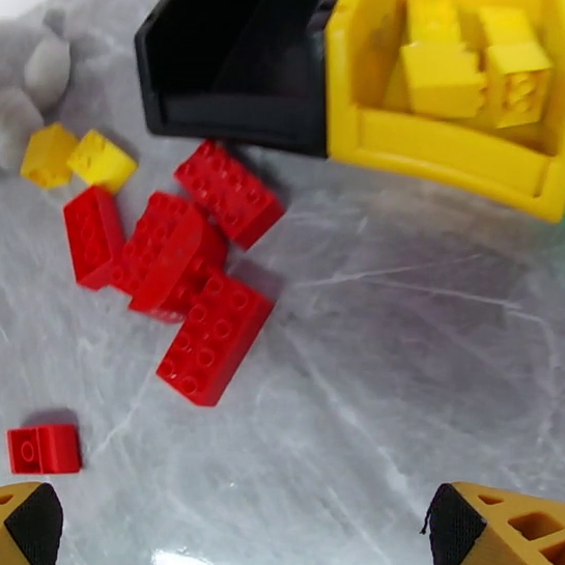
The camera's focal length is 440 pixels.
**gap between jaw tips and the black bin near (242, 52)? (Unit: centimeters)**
29.7 centimeters.

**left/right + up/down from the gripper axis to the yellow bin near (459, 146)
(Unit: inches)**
It's 3.7 inches right and 2.7 inches up.

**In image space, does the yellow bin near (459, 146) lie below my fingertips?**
No.

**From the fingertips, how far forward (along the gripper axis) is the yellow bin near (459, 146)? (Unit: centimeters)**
12.0 centimeters along the approach axis.

